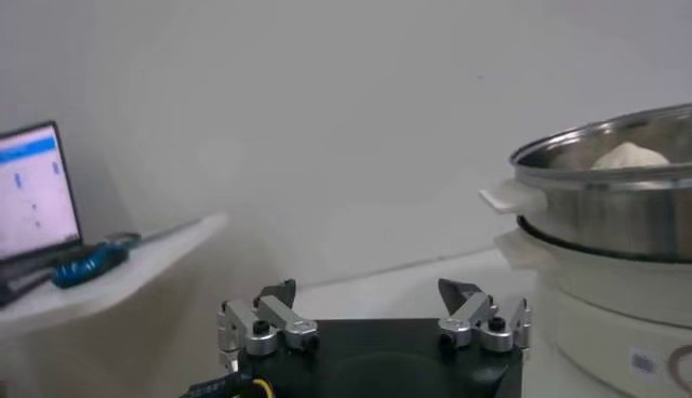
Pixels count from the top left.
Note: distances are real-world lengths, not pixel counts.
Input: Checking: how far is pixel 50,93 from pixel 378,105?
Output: 0.694 m
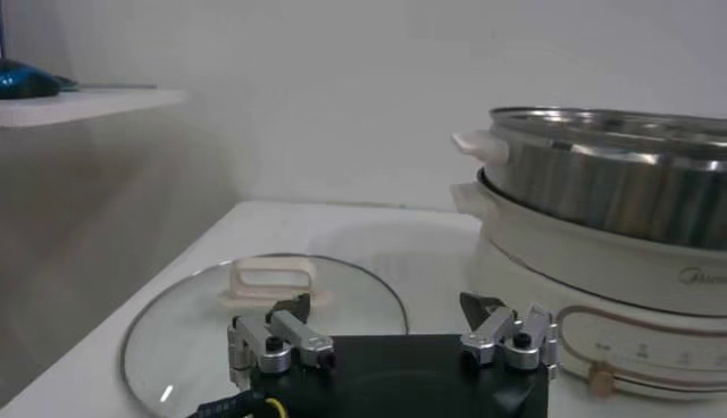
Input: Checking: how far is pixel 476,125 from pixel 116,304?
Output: 0.940 m
